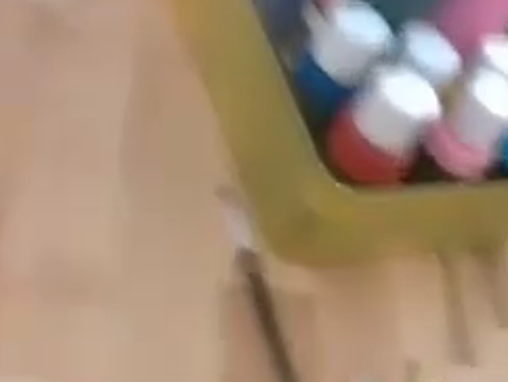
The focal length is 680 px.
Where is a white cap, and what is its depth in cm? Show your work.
Location: (399, 110)
Opposite edges: (368, 139), (420, 78)
Span in pixels = √((420 − 368)² + (139 − 78)²) = 80 px
Actual span ≈ 3.2 cm
Depth = focal length × actual span / span in pixels = 680 × 3.2 / 80 = 27.2 cm
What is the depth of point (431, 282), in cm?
36.5
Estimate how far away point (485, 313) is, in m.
0.371
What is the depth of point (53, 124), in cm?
30.9
